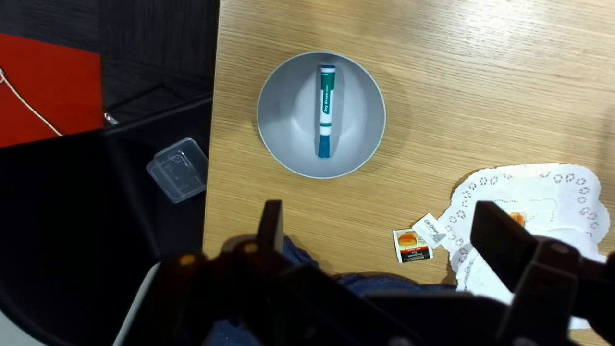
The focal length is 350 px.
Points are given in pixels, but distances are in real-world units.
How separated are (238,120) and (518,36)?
1.330 ft

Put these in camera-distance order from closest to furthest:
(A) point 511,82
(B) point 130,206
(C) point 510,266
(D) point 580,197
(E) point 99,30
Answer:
(C) point 510,266 → (A) point 511,82 → (D) point 580,197 → (B) point 130,206 → (E) point 99,30

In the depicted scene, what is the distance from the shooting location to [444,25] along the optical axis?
0.467 metres

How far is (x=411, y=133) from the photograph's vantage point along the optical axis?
0.525 metres

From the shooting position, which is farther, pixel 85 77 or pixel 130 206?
pixel 85 77

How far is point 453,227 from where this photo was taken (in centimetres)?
56.9

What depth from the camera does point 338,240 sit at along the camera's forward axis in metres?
0.606

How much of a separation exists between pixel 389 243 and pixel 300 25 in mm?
372

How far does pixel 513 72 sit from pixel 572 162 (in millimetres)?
163

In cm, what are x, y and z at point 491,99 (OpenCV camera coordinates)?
(25.4, -10.5, 49.4)

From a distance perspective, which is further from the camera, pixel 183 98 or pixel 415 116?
pixel 183 98

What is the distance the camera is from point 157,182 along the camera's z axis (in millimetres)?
849

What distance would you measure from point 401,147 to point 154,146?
60.9 cm

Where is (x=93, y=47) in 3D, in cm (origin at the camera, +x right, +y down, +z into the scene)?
(-77.9, -45.8, 127.0)

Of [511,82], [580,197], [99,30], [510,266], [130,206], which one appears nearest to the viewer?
[510,266]

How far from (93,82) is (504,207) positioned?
1.406 metres

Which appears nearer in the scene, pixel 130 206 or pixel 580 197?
pixel 580 197

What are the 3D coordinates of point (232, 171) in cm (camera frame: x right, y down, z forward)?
(-12.7, -0.4, 57.9)

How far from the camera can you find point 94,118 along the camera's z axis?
1.371m

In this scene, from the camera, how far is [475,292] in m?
0.579

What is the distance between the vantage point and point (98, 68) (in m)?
1.294

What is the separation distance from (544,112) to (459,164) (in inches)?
5.11

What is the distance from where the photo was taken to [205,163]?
0.840 metres
